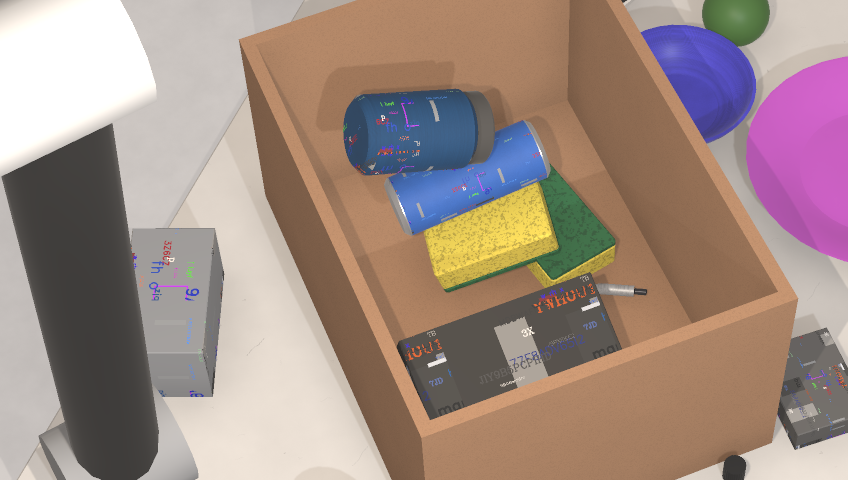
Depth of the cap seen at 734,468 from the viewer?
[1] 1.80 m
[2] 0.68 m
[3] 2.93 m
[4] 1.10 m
1

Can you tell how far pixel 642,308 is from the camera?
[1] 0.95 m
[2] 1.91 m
2

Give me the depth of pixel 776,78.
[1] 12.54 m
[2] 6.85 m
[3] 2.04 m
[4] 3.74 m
3

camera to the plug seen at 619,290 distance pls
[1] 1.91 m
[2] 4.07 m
1

